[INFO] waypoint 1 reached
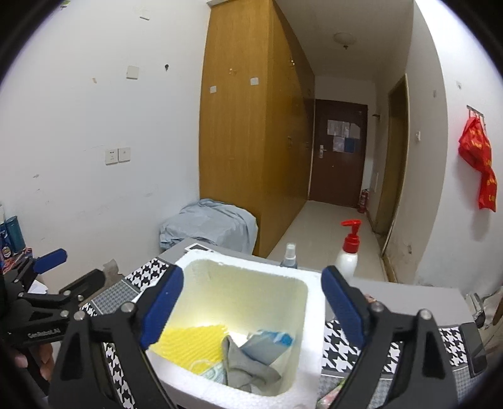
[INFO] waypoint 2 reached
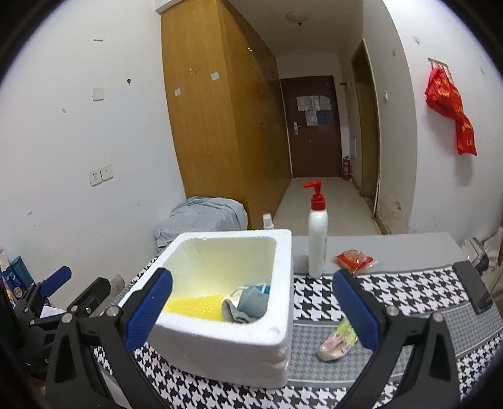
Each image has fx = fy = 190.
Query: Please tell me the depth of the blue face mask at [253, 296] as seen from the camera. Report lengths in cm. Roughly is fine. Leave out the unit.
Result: 23
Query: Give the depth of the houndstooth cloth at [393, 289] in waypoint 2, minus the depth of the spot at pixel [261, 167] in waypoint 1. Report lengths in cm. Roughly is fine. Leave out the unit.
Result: -105
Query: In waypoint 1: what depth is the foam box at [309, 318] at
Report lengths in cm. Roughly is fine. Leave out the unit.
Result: 15
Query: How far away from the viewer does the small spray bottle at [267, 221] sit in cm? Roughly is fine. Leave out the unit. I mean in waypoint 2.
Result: 39
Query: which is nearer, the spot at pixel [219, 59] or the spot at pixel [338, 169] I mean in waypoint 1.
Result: spot at pixel [219, 59]
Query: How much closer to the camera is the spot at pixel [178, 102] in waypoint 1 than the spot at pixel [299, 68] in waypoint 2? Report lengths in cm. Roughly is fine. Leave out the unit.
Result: 164
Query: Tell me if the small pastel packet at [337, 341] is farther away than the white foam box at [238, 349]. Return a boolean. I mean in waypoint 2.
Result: True
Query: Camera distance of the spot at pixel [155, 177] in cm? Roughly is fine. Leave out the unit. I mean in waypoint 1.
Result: 116
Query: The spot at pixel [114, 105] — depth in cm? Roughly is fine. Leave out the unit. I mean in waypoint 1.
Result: 74
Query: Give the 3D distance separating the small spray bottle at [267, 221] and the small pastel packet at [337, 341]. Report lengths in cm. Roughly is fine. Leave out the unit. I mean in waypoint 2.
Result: 26
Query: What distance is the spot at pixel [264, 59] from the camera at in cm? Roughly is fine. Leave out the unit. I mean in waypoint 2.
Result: 207
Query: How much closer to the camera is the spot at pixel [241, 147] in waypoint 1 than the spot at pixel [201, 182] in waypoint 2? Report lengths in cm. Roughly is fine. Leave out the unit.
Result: 21
